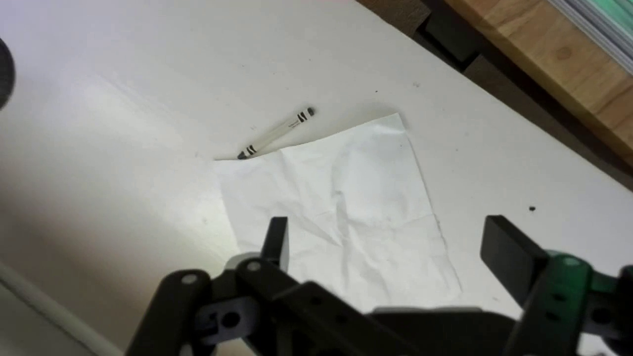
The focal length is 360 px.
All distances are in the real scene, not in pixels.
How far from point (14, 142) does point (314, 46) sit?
356 mm

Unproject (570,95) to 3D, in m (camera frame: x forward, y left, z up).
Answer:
(0.363, -0.252, 0.085)

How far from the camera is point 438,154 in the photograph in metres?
0.345

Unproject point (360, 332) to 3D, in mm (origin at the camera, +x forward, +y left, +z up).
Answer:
(79, -9, -33)

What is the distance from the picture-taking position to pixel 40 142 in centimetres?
40.5

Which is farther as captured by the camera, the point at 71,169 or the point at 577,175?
the point at 71,169

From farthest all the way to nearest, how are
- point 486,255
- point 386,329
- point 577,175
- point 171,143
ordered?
point 171,143, point 577,175, point 486,255, point 386,329

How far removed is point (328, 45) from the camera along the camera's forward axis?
0.348 metres

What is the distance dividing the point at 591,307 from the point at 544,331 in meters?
0.050

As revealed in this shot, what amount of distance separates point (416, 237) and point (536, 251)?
234mm

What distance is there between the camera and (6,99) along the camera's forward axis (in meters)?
0.406

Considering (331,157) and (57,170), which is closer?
(331,157)

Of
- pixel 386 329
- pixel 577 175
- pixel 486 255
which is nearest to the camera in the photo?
pixel 386 329

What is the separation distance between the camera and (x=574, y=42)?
0.357 m

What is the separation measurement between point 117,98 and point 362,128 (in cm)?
25.9

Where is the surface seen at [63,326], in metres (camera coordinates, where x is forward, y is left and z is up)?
(0.428, 0.300, -0.172)

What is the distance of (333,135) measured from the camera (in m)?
0.356

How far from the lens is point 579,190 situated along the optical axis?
1.092 ft

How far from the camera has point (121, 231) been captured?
402 millimetres

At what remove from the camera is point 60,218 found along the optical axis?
0.412 meters

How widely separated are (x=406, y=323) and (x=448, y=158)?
279 mm

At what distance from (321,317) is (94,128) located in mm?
403
